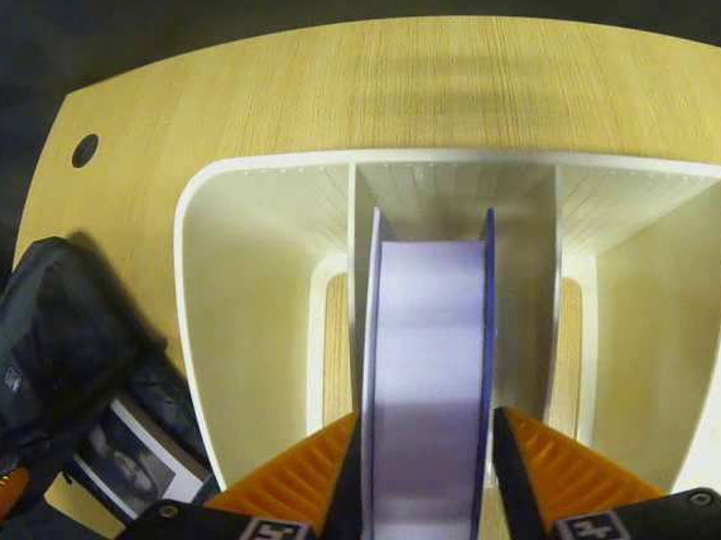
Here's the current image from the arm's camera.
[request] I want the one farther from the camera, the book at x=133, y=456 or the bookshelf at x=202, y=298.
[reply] The book is further.
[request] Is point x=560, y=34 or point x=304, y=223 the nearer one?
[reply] I'd say point x=304, y=223.
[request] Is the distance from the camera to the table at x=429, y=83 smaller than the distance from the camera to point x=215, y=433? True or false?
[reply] False
